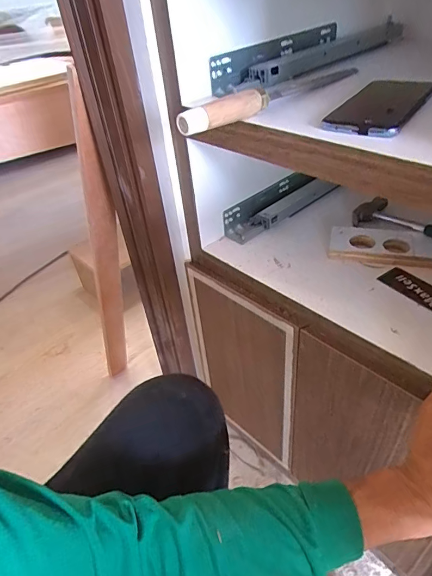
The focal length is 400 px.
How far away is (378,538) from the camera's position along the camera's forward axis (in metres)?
0.324

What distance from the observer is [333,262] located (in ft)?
1.869

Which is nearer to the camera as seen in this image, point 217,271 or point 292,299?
point 292,299

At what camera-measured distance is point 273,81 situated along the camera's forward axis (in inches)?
19.91

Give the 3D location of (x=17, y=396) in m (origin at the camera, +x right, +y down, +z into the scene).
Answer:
(-0.533, 0.292, 1.065)

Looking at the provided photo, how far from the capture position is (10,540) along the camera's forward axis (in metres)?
0.242

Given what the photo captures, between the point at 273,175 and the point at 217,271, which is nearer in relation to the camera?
the point at 217,271

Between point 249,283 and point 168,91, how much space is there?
27.5 centimetres

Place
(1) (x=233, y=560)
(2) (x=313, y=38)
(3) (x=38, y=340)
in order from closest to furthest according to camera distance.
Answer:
(1) (x=233, y=560)
(2) (x=313, y=38)
(3) (x=38, y=340)

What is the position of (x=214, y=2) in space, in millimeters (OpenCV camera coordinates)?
(-2, -333, 463)

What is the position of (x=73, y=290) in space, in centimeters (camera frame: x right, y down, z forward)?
(-50.3, 0.9, 140.2)

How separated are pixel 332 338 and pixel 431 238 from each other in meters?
0.216

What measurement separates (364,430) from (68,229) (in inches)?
56.05

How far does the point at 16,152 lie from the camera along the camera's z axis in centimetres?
119.7

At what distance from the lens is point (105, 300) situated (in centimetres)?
85.8

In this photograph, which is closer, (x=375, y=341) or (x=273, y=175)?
(x=375, y=341)

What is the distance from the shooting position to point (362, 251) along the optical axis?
22.39 inches

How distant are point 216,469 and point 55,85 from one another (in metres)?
1.191

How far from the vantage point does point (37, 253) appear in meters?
1.585

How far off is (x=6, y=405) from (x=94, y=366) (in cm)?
24.2

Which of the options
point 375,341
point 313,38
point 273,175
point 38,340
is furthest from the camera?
point 38,340

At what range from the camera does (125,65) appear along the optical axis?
1.785ft

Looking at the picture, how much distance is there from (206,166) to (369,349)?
1.127 feet
